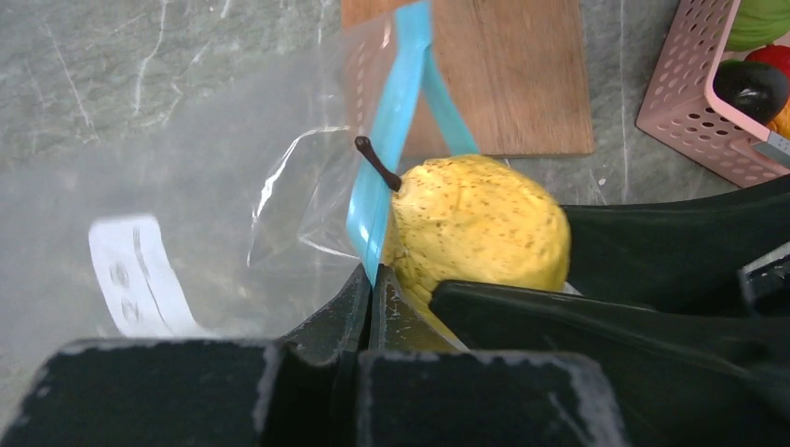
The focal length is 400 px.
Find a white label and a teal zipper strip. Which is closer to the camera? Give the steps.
White label: pixel (135, 275), depth ≈ 29.6 cm
Teal zipper strip: pixel (415, 76), depth ≈ 13.5 cm
Compare the depths: 13.5 < 29.6
Answer: teal zipper strip
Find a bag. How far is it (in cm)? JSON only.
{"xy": [196, 232], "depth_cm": 30.6}
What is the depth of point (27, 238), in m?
0.29
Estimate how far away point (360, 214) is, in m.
0.12
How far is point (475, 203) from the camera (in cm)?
12.8
